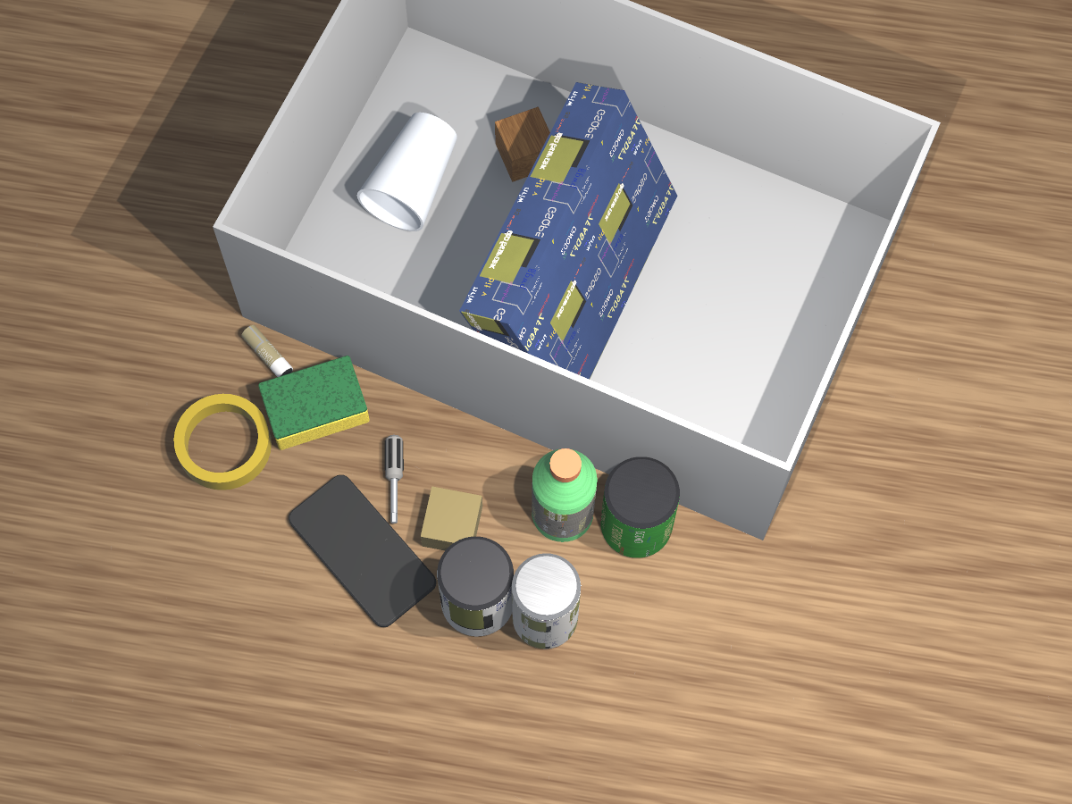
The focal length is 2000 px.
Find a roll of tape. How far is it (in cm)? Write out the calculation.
Location: (207, 410)
Endpoints: (201, 399), (244, 484)
Size in pixels = √((244 − 201)² + (484 − 399)²) = 95 px
True size ≈ 10.2 cm
Depth = focal length × true size ÷ size in pixels = 2000 × 10.2 ÷ 95 = 214.7 cm
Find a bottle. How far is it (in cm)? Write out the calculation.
Location: (564, 495)
Endpoints: (533, 494), (595, 496)
Size in pixels = √((595 − 533)² + (496 − 494)²) = 62 px
True size ≈ 6.1 cm
Depth = focal length × true size ÷ size in pixels = 2000 × 6.1 ÷ 62 = 196.8 cm
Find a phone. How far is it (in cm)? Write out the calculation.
Location: (362, 550)
Endpoints: (314, 494), (411, 607)
Size in pixels = √((411 − 314)² + (607 − 494)²) = 149 px
True size ≈ 15.7 cm
Depth = focal length × true size ÷ size in pixels = 2000 × 15.7 ÷ 149 = 210.7 cm
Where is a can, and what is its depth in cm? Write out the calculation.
Location: (475, 585)
Endpoints: (439, 586), (511, 586)
Size in pixels = 511 − 439 = 72 px
True size ≈ 6.9 cm
Depth = focal length × true size ÷ size in pixels = 2000 × 6.9 ÷ 72 = 191.7 cm
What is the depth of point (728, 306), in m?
2.136
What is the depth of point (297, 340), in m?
2.123
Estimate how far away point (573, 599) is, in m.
1.897
